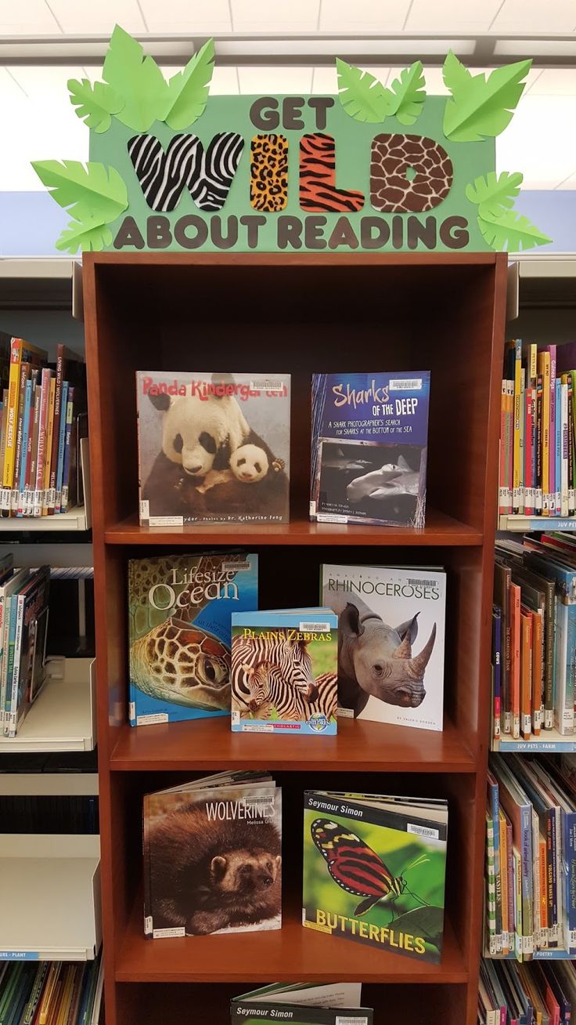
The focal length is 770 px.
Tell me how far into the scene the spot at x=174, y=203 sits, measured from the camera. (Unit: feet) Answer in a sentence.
The depth is 3.9 ft.
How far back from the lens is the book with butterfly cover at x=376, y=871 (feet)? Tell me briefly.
4.3 ft, roughly.
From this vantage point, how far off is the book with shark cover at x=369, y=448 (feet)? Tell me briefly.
Depth: 4.2 ft.
